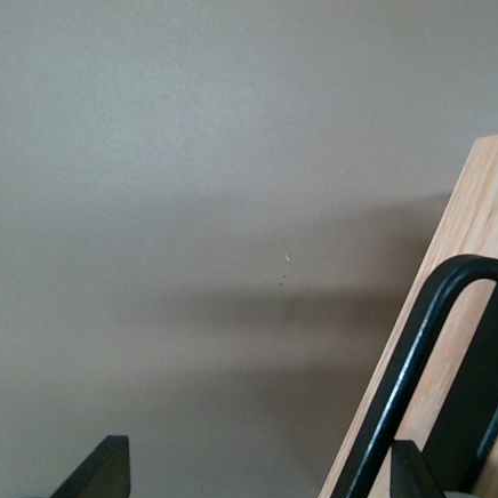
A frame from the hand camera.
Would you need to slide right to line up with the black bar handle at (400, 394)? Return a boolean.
true
